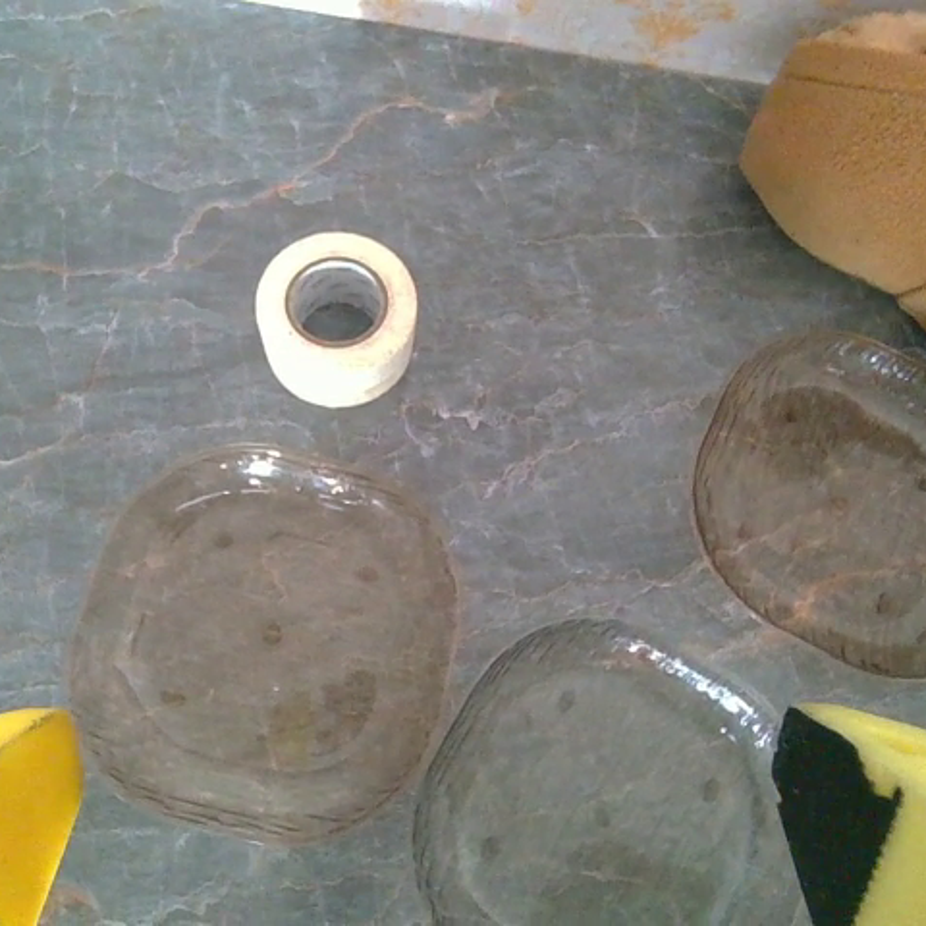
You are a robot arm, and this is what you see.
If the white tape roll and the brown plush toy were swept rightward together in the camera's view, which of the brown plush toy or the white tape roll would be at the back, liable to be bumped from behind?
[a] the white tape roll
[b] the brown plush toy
[a] the white tape roll
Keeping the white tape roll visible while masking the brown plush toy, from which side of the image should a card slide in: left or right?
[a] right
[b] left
[a] right
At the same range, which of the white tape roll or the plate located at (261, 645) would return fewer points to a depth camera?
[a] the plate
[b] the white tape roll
[b] the white tape roll
